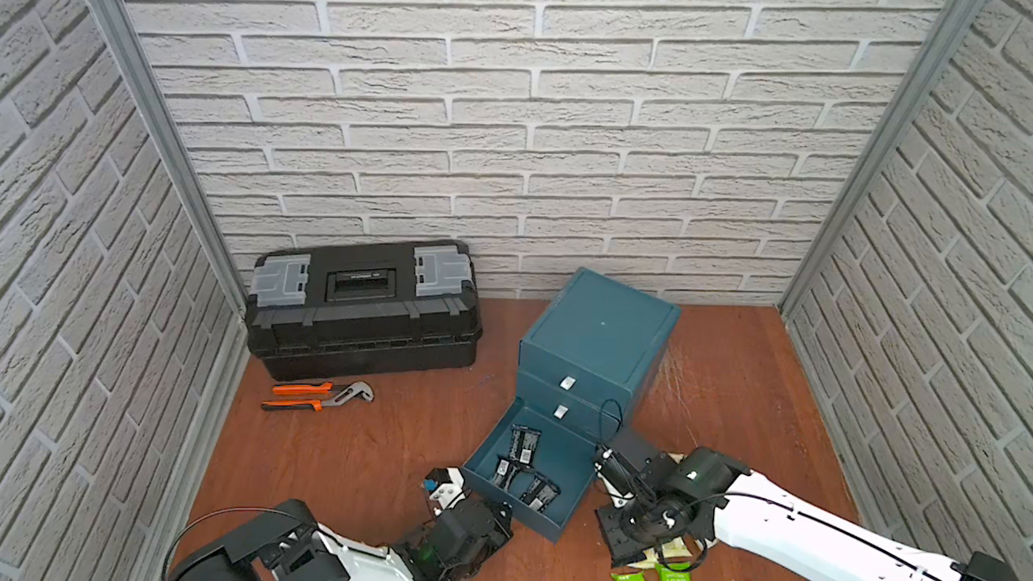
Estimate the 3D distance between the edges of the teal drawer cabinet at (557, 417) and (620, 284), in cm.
24.5
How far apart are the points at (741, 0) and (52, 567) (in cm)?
120.4
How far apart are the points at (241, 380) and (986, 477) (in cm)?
120.7
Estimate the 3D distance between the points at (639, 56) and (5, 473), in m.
1.007
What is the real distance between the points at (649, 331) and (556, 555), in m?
0.380
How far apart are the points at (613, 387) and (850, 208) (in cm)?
61.5
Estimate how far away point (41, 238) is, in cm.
69.8
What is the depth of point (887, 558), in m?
0.464
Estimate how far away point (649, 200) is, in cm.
108.2
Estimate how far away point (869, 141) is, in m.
0.970
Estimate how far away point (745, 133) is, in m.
0.971
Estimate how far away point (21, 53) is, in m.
0.671
